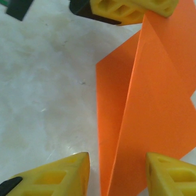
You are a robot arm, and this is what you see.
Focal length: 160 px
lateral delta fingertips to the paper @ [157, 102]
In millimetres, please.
About 25 millimetres to the right, I think.
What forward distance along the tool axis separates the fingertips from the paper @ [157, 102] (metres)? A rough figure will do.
That'd be 0.02 metres.
